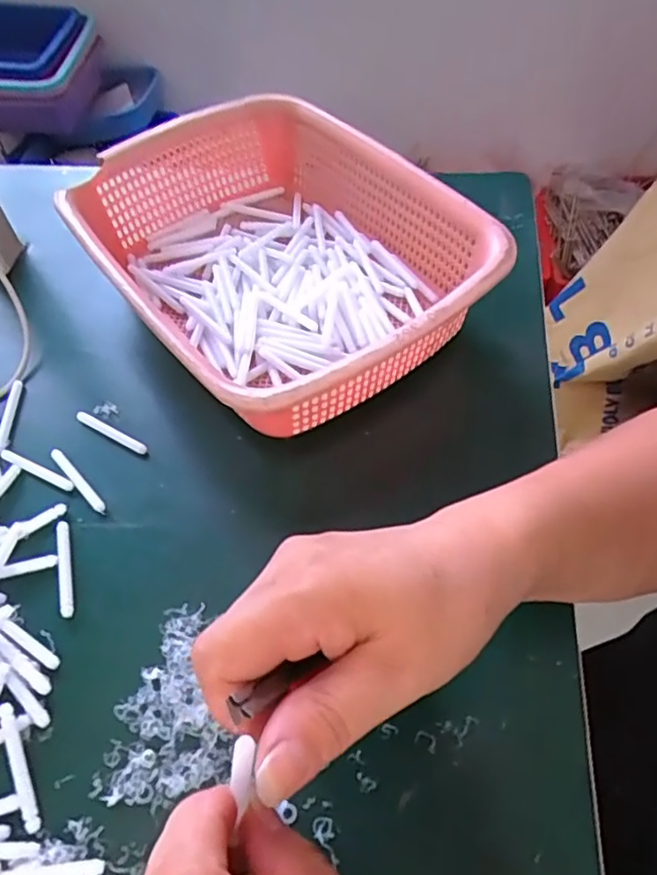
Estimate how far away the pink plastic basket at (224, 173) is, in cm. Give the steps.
Opposite edges: (145, 132), (396, 383)
Actual size ≈ 25.5 cm
Size in the image = √((396 − 145)² + (383 − 132)²) = 355 px
Focal length ≈ 610 px
Distance from the camera = focal length × actual size / size in the image = 610 × 25.5 / 355 = 43.8 cm
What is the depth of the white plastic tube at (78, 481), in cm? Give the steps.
Opposite edges: (52, 449), (105, 514)
Actual size ≈ 5.3 cm
Size in the image = √((105 − 52)² + (514 − 449)²) = 84 px
Distance from the camera = focal length × actual size / size in the image = 610 × 5.3 / 84 = 38.5 cm
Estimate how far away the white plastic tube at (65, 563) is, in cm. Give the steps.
Opposite edges: (62, 520), (67, 619)
Actual size ≈ 5.7 cm
Size in the image = √((67 − 62)² + (619 − 520)²) = 99 px
Distance from the camera = focal length × actual size / size in the image = 610 × 5.7 / 99 = 35.1 cm
